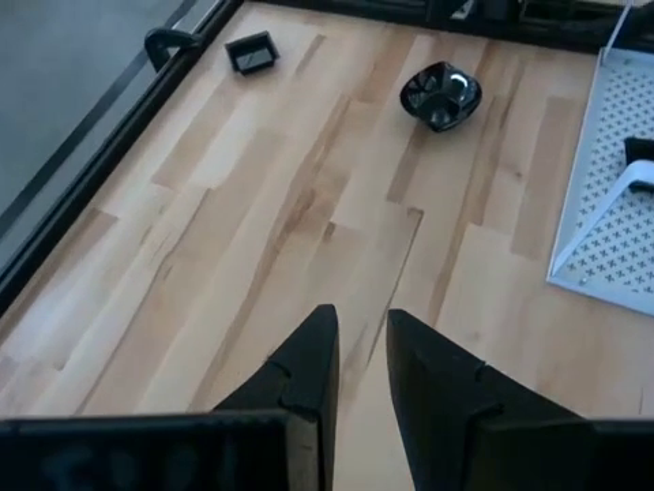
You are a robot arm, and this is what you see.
What is the Euclidean distance between the spot at (326, 298) and the round plate at (440, 94)? 26.1 centimeters.
Give me the range from the camera to the round plate at (440, 94). 48.9 centimeters.
Which one is more distant from the lens: the spot at (8, 171) or the spot at (192, 366)? The spot at (8, 171).
Ranking the spot at (176, 259) and the spot at (168, 92) by distance from the camera, which comes out farther? The spot at (168, 92).
Range to the spot at (326, 298)? 41.4 centimeters.
What's the distance to the spot at (427, 205) from the camera position? 45.2 centimeters.
I want to know how far the spot at (502, 203) is from the camera. 44.3 centimeters.
